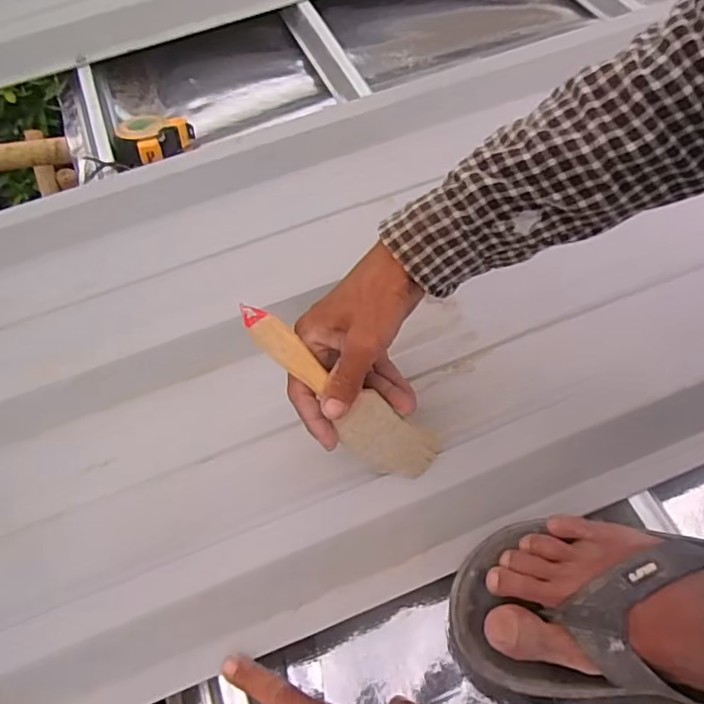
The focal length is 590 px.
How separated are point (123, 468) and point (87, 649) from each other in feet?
0.456

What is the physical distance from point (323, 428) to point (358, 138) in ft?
1.281

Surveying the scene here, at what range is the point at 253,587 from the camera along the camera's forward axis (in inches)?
16.72

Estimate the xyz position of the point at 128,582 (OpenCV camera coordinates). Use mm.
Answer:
(-160, 165, 424)

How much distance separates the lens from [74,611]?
416 mm

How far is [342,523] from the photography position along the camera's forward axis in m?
0.432

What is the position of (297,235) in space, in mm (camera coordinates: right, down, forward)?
(-57, -120, 614)

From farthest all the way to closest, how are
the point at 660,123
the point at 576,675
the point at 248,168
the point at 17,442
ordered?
the point at 248,168 → the point at 17,442 → the point at 576,675 → the point at 660,123

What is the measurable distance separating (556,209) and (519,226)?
2.4 centimetres

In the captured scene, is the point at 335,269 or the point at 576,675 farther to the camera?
the point at 335,269

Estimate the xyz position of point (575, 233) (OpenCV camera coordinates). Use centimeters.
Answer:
(14.6, -7.7, 38.6)

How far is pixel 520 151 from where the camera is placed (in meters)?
0.363

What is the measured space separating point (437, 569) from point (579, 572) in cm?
10.1

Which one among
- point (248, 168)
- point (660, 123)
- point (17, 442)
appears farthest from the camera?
point (248, 168)

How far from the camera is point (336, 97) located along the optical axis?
79.9 cm

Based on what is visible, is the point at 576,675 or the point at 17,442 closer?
the point at 576,675

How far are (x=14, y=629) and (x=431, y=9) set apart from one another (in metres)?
0.957

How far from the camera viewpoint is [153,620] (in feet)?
1.361

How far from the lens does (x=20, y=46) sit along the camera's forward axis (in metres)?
0.853

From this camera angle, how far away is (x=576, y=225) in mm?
381

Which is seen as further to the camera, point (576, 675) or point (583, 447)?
point (583, 447)

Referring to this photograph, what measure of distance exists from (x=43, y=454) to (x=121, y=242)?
24.0 cm

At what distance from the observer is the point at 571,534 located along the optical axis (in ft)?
1.378
